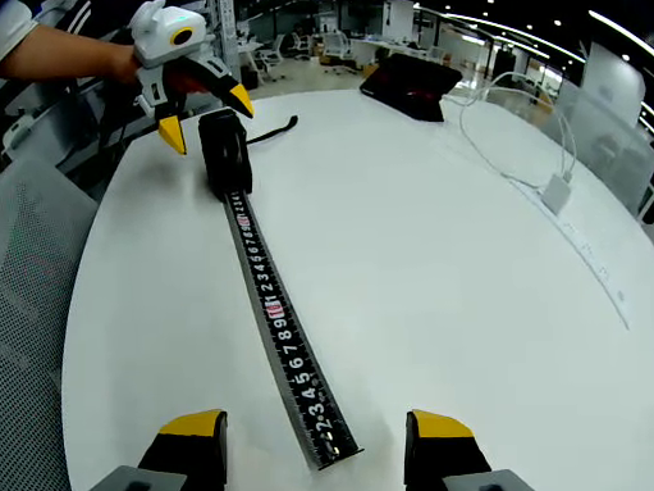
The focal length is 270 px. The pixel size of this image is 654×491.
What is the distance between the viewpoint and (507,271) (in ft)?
0.71

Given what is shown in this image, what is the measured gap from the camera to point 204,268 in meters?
0.21

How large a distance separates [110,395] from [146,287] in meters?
0.10

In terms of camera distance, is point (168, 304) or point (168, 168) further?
point (168, 168)

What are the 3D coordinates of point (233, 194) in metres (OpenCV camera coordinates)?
(-0.095, -0.054, 0.264)

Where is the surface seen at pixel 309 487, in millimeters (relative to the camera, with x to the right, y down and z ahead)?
(-9, 132, 104)

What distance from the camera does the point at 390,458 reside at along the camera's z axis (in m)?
0.12

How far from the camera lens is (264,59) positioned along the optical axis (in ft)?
12.26

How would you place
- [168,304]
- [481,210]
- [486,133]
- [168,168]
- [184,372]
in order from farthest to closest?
[486,133]
[168,168]
[481,210]
[168,304]
[184,372]

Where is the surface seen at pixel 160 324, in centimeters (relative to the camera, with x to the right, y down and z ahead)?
(-12.5, 5.6, 17.0)

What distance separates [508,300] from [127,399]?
31.2 cm

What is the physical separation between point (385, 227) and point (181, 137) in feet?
0.77

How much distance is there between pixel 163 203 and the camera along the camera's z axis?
0.28 metres

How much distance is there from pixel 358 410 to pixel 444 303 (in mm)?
105

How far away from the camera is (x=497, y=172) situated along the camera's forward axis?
0.35 metres

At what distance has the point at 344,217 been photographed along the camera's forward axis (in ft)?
0.83

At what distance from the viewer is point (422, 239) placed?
238 millimetres

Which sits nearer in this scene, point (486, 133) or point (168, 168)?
point (168, 168)

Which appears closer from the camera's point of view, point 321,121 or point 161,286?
point 161,286

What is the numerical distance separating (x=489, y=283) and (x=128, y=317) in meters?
0.31

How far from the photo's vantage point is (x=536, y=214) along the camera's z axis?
0.951 feet

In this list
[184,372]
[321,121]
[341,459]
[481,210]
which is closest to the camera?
[341,459]

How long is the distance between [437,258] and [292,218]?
0.444 ft
